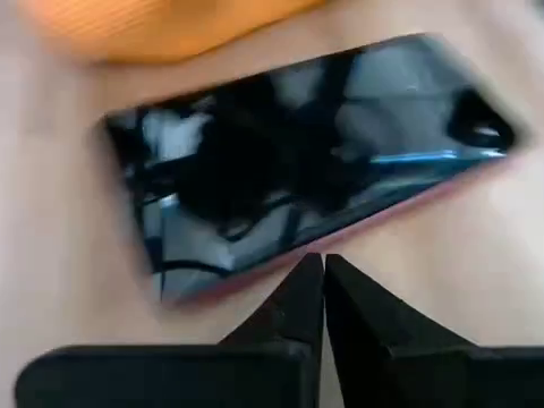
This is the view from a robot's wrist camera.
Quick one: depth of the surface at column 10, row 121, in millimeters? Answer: 122 millimeters
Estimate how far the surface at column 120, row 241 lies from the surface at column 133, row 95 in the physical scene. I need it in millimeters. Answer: 56 millimeters
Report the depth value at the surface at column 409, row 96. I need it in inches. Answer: 5.2 inches
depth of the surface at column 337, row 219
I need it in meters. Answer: 0.107 meters
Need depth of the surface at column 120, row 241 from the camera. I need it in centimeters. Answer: 10.4 centimeters
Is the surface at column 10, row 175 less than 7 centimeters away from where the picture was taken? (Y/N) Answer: N
